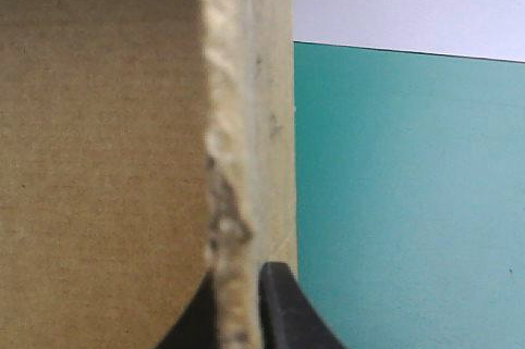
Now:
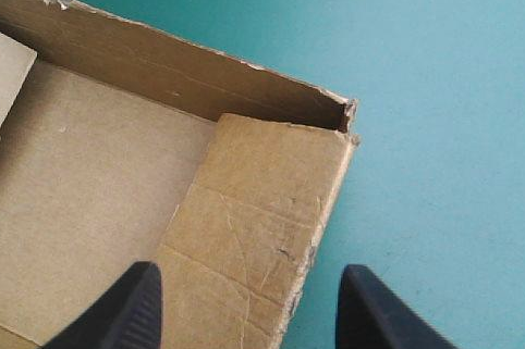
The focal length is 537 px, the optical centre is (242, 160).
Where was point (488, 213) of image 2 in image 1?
[474, 328]
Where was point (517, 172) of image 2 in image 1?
[495, 296]
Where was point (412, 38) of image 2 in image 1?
[410, 198]
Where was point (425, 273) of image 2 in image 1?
out of view
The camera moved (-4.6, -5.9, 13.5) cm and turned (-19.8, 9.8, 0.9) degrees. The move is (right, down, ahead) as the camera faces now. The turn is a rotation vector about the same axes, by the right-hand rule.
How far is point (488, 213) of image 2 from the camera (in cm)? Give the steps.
In image 1: (474, 328)
Lens distortion: small
Corrected for the turn = (474, 328) rotated by (19.8, -9.8, -0.9) degrees = (365, 131)
Parallax in x = 365 − 488 = -123 px
Pixels from centre = 365 − 242 = 123 px
Depth = (focal length × move right − pixels from centre × move ahead) ÷ parallax = (537 × (-4.6) − 123 × 13.5) ÷ (-123) = (-2470.2 − 1660.5) ÷ (-123) = -4130.7 ÷ (-123) = 33.6 cm
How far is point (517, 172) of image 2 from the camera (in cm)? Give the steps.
In image 1: (495, 296)
Lens distortion: small
Corrected for the turn = (495, 296) rotated by (19.8, -9.8, -0.9) degrees = (386, 102)
Parallax in x = 386 − 517 = -131 px
Pixels from centre = 386 − 242 = 144 px
Depth = (focal length × move right − pixels from centre × move ahead) ÷ parallax = (537 × (-4.6) − 144 × 13.5) ÷ (-131) = (-2470.2 − 1944) ÷ (-131) = -4414.2 ÷ (-131) = 33.7 cm
